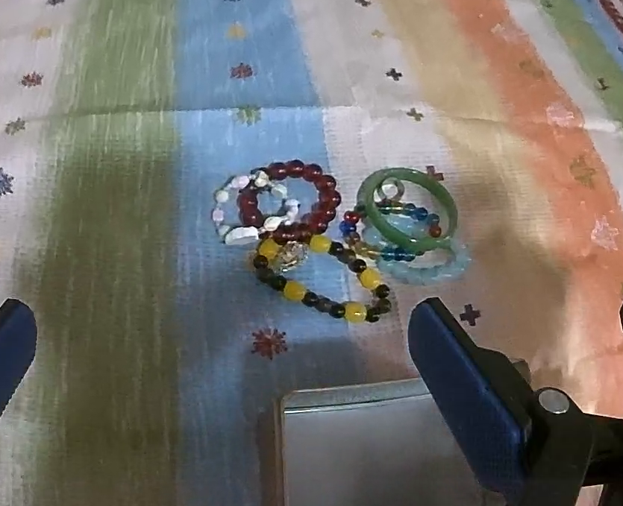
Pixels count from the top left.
> Of the surface at [248, 83] and the surface at [79, 144], is the latter farther from the camera? (Y/N)
N.
> What's the camera's distance to the surface at [3, 227]?
The depth is 26.3 centimeters.
> Next, the distance between the surface at [79, 144] and the surface at [248, 83].
I'd say 15.0 centimeters.
> Taking the surface at [114, 309] as the reference, how far behind it is the surface at [370, 13] in depth?
My estimate is 17.6 centimeters.
